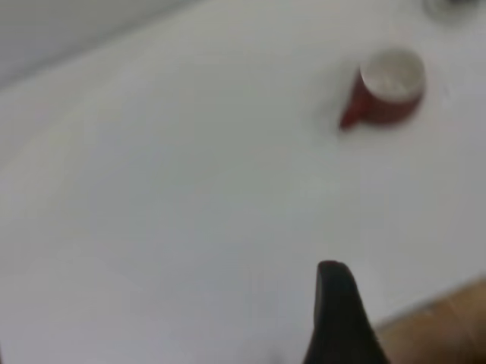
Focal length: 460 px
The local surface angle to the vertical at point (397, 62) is 70 degrees.
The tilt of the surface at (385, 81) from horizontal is 21 degrees.
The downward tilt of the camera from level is 70 degrees.
